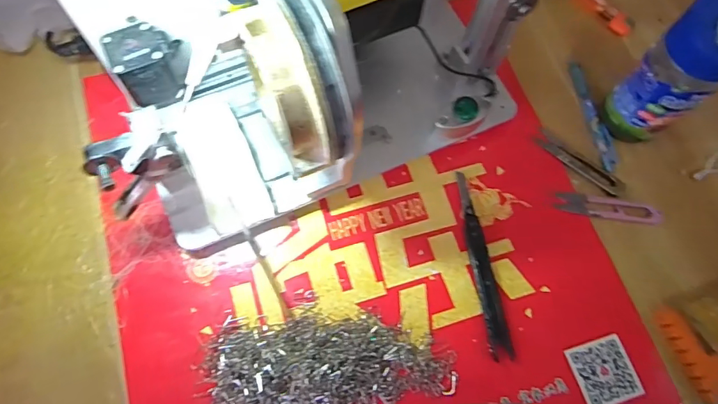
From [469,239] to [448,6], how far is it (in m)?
0.263

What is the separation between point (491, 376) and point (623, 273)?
162mm

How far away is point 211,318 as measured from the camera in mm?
413

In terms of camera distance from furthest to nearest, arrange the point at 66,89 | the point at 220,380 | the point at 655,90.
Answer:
the point at 66,89, the point at 655,90, the point at 220,380

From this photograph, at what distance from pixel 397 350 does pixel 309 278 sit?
9.9 centimetres

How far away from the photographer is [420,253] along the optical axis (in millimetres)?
446

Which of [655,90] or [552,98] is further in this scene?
[552,98]

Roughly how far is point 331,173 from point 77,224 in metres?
0.242

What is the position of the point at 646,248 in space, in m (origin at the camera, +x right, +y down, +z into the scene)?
(0.271, 0.044, 0.455)

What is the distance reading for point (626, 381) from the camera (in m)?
0.410

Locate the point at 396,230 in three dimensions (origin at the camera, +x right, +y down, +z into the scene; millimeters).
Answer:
(35, 27, 449)

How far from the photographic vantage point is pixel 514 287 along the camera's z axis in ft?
1.443

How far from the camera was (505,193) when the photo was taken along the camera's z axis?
0.471 meters

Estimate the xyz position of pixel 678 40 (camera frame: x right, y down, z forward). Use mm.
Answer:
(261, -132, 397)

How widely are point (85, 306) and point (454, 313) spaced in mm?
324

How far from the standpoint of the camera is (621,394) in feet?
1.331

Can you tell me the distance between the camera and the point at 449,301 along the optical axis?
0.431m

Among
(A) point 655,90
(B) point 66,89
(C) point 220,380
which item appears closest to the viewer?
(C) point 220,380

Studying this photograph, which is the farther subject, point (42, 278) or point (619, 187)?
point (619, 187)

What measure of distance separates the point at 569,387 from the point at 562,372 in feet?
0.041

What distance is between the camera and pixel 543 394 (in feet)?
1.325

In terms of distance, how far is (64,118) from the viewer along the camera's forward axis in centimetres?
48.1

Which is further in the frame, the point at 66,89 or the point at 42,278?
the point at 66,89
